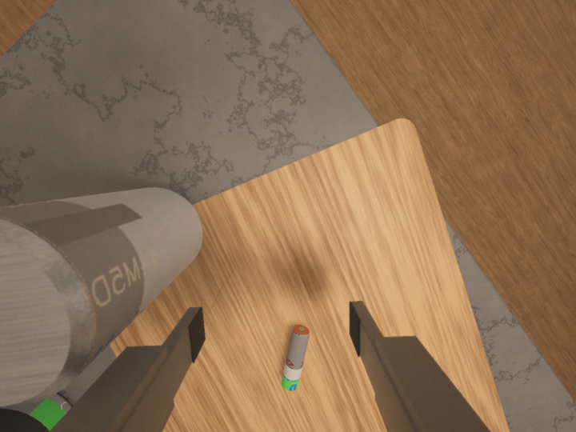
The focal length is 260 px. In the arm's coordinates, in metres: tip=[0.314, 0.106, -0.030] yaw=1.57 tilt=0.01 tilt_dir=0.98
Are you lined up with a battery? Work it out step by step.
Battery: at (295, 357)
Spot straight below the gripper: (278, 285)
Offset right in the image: about 0.011 m
Offset up in the image: about -0.053 m
Image right, in the arm's axes = (cos(yaw), sin(yaw)) = (cos(1.57), sin(1.57)) = (0.001, 1.000)
Image up, in the arm's axes = (-sin(yaw), cos(yaw)) = (-1.000, 0.001)
Move = offset right * image right + offset up * image up = 0.011 * (0.001, 1.000) + (-0.053) * (-1.000, 0.001) = (0.053, 0.011) m
Target = tip + move = (0.314, 0.106) + (0.053, 0.011) = (0.367, 0.117) m
Length of the move = sqrt(0.053^2 + 0.011^2) = 0.054 m
Lined up (within 0.02 m)? 0.054 >= 0.02, so no
